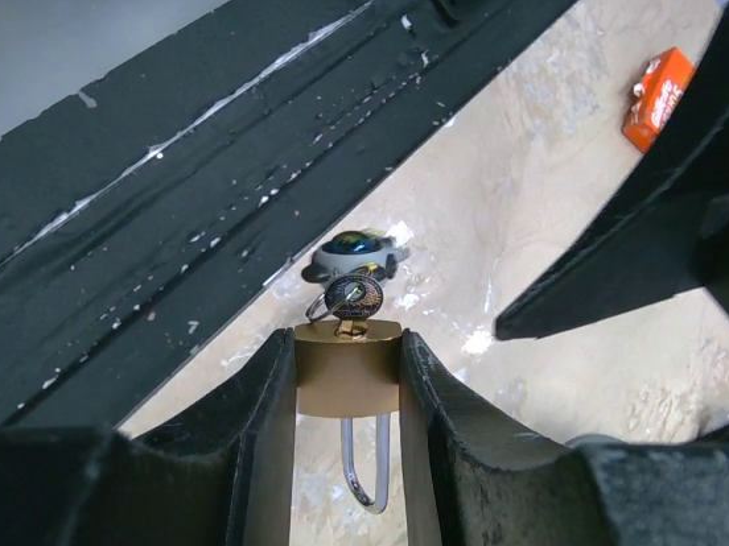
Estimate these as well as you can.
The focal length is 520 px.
The actual distance between the small robot-figure keychain at 358,249 and the key at 354,296 is close to 1 inch.
The camera depth at the key at 354,296 is 6 inches.
The range from the camera to the brass padlock at 346,371 is 4 inches.
